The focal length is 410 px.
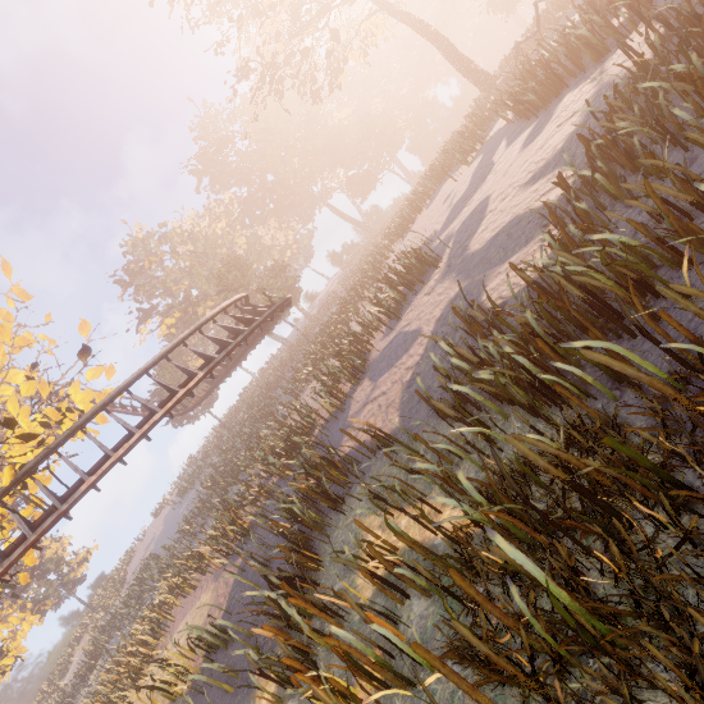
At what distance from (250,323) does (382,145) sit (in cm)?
4941

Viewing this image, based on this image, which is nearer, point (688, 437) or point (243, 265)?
point (688, 437)

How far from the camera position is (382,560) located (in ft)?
16.4

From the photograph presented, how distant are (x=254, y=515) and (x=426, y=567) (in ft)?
35.8

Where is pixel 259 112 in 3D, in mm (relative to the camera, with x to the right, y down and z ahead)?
(-13469, -34285, 58918)

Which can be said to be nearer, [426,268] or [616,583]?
[616,583]

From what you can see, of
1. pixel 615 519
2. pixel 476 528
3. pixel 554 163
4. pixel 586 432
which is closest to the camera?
pixel 615 519

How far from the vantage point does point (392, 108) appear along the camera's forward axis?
3010 inches

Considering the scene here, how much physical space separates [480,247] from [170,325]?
150ft

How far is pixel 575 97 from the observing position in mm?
12149

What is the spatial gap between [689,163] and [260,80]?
2624 centimetres

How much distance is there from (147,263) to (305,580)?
48354 millimetres

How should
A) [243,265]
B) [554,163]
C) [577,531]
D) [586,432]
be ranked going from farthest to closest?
[243,265]
[554,163]
[586,432]
[577,531]

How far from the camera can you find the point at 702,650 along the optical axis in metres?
2.40

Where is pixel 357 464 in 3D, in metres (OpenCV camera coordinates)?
(0.11, 2.59, 9.38)

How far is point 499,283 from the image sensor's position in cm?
952

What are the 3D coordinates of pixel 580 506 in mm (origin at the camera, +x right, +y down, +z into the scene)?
(2171, 1482, 4008)

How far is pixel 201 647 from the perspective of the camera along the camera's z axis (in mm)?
10569

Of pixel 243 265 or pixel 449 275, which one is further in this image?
pixel 243 265

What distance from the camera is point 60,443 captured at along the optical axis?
1178 centimetres

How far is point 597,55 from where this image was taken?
12174 mm

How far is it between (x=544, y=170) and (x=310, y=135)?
53869mm

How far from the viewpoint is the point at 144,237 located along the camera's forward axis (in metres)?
53.5
